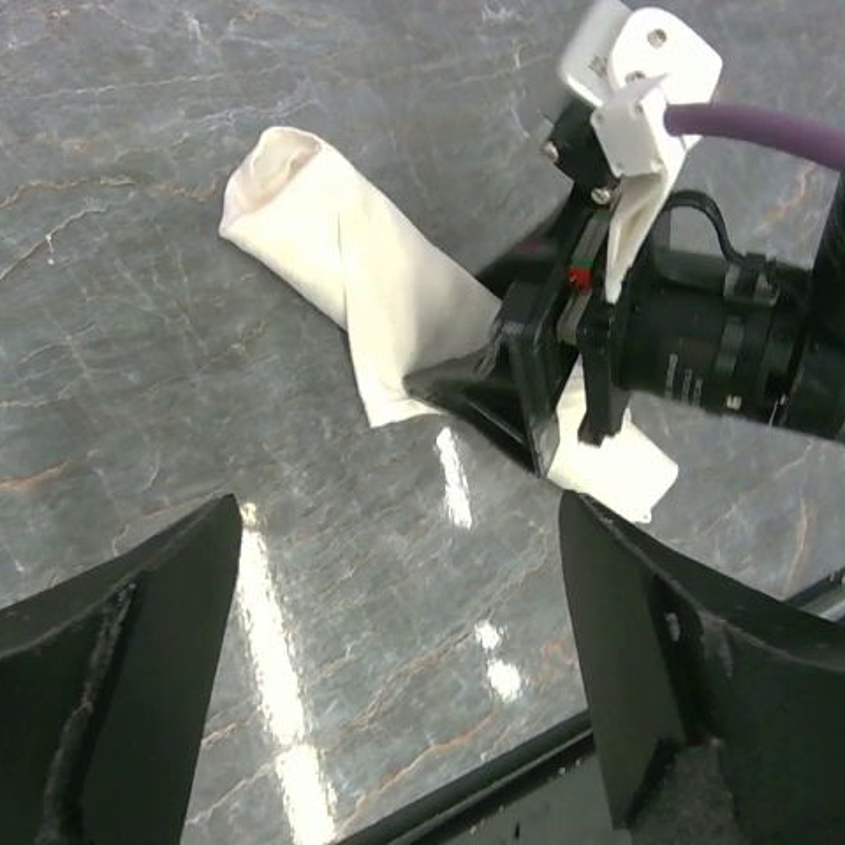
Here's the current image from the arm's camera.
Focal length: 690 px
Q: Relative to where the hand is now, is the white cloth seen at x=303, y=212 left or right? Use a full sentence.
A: With the gripper as reference, the white cloth seen at x=303, y=212 sits to the left.
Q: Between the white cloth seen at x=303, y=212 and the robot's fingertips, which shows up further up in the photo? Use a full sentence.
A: In the photo, the white cloth seen at x=303, y=212 appears further up.
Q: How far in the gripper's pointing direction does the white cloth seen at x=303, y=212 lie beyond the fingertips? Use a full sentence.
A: For the fingertips to be even with the white cloth seen at x=303, y=212, the arm must advance 18.3 centimeters.
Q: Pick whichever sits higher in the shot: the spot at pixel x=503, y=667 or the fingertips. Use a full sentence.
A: In the shot, the fingertips appear higher than the spot at pixel x=503, y=667.
